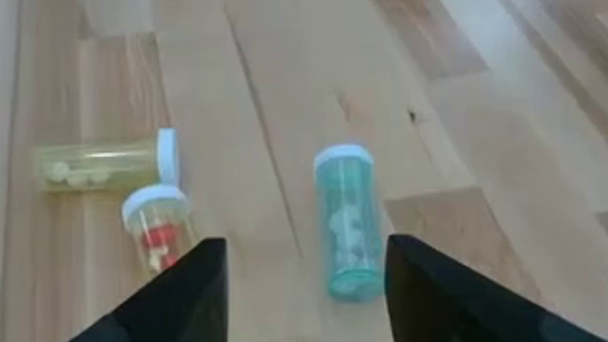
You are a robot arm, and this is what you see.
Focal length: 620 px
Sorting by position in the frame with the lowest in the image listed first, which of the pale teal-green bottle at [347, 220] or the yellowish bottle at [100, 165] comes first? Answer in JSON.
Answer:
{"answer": "the pale teal-green bottle"}
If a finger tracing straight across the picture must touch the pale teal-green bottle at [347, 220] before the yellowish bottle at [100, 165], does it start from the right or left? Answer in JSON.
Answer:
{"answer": "right"}
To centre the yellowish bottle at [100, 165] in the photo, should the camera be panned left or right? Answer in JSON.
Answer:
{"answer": "left"}
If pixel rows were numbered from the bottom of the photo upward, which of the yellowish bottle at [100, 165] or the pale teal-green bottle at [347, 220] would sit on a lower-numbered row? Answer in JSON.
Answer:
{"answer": "the pale teal-green bottle"}
